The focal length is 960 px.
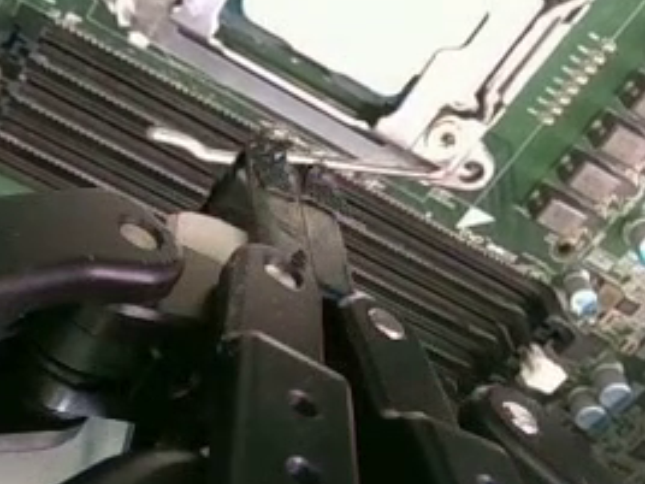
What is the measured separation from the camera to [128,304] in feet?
0.345

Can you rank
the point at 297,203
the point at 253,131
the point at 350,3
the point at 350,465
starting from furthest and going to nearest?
the point at 253,131 > the point at 350,3 > the point at 297,203 > the point at 350,465

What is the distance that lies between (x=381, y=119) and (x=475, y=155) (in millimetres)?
26

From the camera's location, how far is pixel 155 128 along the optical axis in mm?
207

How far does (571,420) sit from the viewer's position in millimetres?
261

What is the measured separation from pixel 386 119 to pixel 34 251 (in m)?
0.120

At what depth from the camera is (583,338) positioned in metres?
0.226

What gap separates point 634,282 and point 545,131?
5.0cm

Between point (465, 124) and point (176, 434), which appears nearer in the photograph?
point (176, 434)

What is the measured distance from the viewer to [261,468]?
8.0cm

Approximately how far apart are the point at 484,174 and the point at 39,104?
9.9 centimetres

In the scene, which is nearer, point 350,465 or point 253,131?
point 350,465

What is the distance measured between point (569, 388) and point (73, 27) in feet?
0.506

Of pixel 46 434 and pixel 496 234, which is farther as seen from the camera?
pixel 496 234

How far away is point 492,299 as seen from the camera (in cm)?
23.7

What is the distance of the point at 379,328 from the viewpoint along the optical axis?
0.127 m

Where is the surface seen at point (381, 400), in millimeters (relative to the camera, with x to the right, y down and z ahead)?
(6, 18, 108)

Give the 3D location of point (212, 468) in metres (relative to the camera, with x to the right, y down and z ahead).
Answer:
(-0.010, 0.020, 0.082)

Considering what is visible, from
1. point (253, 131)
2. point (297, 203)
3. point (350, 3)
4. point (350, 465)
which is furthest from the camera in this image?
point (253, 131)

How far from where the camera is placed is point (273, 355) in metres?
0.098

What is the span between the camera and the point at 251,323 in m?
0.106

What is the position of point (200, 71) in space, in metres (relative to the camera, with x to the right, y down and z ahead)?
(-0.026, -0.036, 0.201)

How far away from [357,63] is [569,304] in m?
0.081
